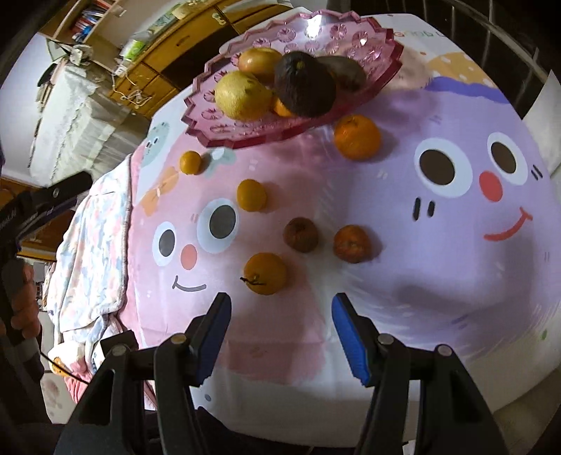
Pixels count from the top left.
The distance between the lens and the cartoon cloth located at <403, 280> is 16 centimetres.
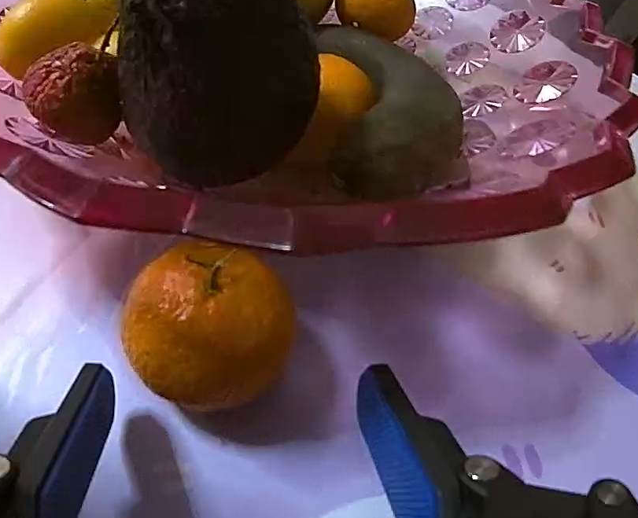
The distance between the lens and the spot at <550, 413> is 14 centimetres.
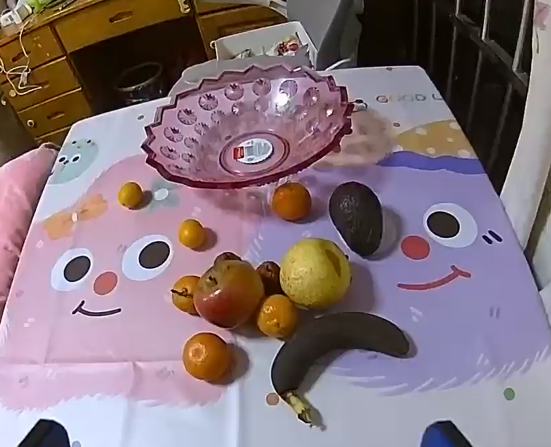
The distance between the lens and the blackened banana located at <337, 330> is 37 centimetres.
